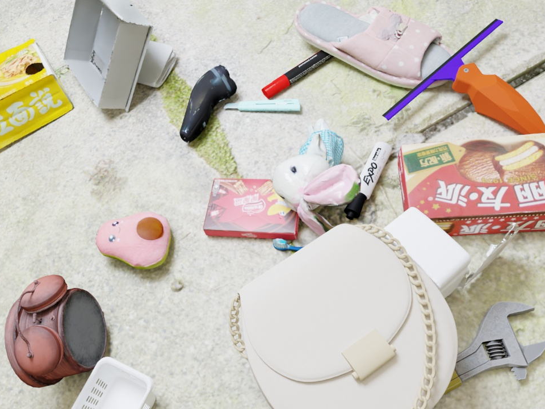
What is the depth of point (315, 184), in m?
0.646
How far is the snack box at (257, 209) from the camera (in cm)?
74.5
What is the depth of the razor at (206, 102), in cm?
83.9
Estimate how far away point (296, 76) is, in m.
0.846
